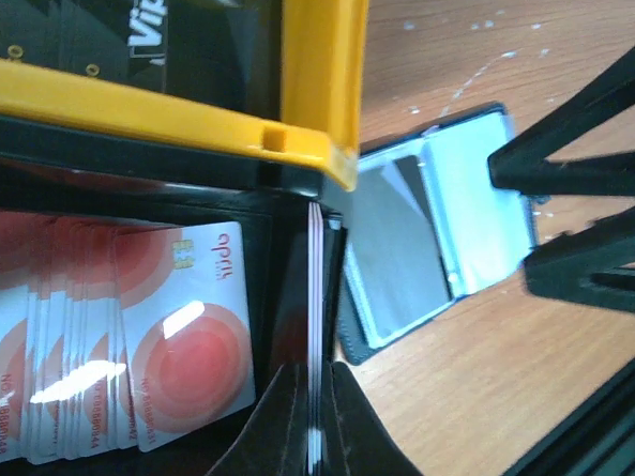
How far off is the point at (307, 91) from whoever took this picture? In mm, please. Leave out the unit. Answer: 176
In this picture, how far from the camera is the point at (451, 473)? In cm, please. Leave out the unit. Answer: 26.0
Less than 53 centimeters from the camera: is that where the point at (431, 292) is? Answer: yes
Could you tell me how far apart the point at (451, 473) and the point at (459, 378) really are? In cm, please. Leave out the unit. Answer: 5.9
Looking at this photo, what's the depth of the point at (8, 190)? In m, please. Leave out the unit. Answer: 0.140
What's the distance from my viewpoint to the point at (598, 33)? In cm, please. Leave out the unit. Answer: 31.3
